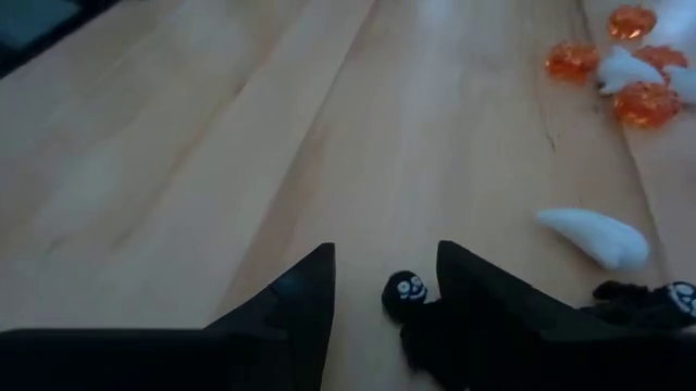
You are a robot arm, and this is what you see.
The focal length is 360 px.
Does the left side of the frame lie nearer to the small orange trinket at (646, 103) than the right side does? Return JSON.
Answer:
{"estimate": "no"}
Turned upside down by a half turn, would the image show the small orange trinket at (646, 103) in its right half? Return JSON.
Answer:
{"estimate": "no"}
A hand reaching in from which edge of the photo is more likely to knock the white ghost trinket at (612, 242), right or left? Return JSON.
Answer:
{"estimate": "right"}
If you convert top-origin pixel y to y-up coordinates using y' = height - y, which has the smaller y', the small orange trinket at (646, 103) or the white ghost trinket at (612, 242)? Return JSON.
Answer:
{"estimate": "the white ghost trinket"}
